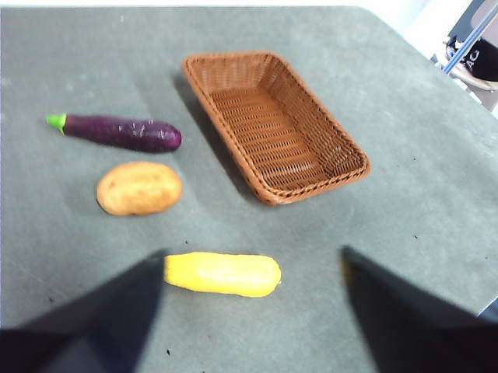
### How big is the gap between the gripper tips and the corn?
About 245 mm.

